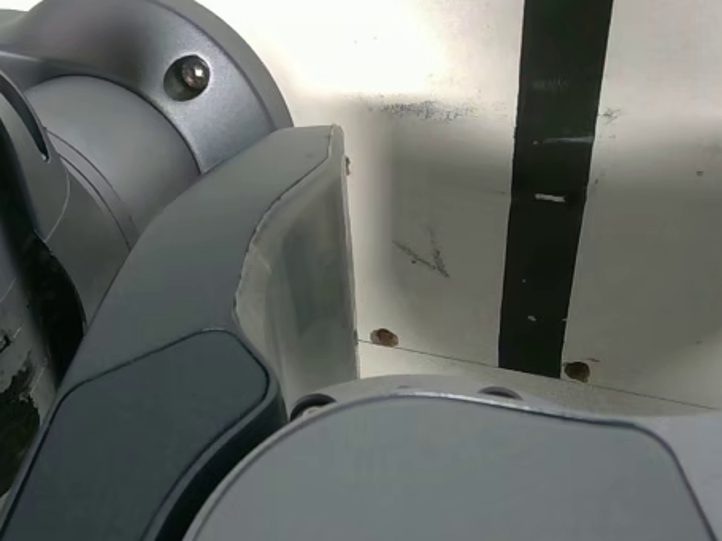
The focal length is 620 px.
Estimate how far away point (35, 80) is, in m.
0.172
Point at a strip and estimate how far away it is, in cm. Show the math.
Position in the image: (556, 126)
Endpoints: (517, 116), (595, 126)
Size in the image = sqrt((595 - 517)**2 + (126 - 116)**2) = 79 px
Real size ~ 2.0 cm
Distance from the camera = focal length * real size / size in the image = 620 * 2.0 / 79 = 15.7 cm
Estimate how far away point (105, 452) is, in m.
0.063
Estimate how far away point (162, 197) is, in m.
0.163
